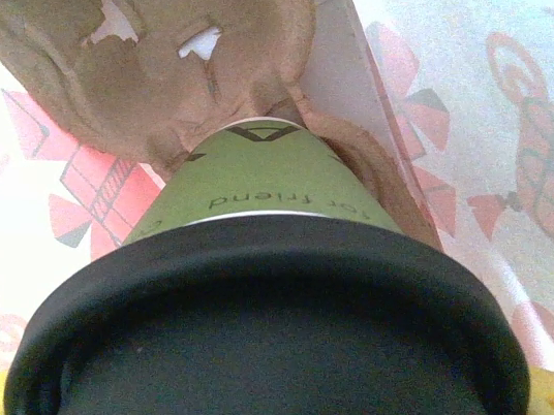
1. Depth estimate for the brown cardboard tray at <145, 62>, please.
approximately 15.3 cm
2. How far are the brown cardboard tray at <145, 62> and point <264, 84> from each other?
approximately 4.6 cm
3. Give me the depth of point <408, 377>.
approximately 6.7 cm
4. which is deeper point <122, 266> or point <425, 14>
point <425, 14>
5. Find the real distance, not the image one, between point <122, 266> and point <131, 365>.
approximately 1.7 cm
